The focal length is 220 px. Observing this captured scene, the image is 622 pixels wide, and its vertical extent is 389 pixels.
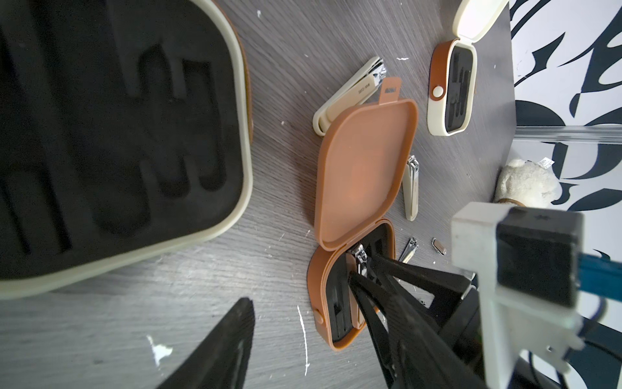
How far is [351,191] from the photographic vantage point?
6.56 inches

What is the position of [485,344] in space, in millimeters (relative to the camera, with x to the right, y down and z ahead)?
(87, 75, 111)

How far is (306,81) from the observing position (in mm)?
152

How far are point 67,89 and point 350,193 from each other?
151 millimetres

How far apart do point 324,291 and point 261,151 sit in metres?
0.115

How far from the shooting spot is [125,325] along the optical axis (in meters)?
0.108

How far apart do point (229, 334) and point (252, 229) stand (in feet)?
0.250

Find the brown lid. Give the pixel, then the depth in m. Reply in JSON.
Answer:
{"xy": [363, 169], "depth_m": 0.166}

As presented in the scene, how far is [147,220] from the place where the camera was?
97 mm

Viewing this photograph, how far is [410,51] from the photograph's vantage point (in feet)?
0.757

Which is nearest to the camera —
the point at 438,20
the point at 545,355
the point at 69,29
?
the point at 69,29

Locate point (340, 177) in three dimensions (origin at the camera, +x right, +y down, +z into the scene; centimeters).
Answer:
(1.8, -0.7, 15.1)

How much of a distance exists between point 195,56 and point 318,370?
0.876ft

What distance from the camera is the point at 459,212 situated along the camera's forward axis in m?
0.115

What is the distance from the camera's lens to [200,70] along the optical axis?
0.102m

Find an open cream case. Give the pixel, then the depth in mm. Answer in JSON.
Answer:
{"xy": [117, 135], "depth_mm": 88}

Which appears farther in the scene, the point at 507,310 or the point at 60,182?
the point at 507,310

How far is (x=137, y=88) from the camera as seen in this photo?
0.288 ft

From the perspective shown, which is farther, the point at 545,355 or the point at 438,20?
the point at 438,20
